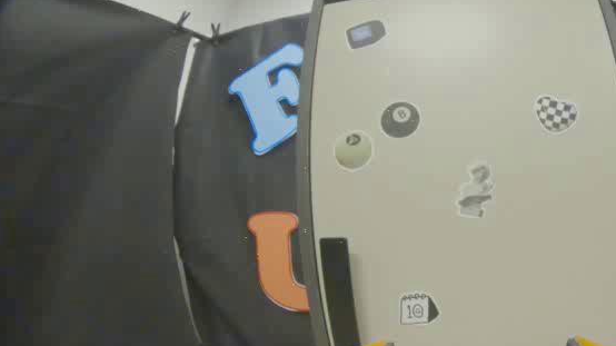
| camera depth of the surface at <242, 234> (metres) | 1.25 |
| direct distance the surface at <247, 3>–the surface at <279, 227> (metres) | 1.54 |
| sensor-to-surface at <294, 326> distance (metres) | 1.11 |
| camera depth of the surface at <247, 3> (metres) | 1.92 |
| more distant of the surface at <257, 35> / the surface at <274, 200> | surface at <257, 35> |
| distance from camera to the surface at <279, 227> (metres) | 1.17 |
| the surface at <290, 306> depth (metres) | 1.11 |
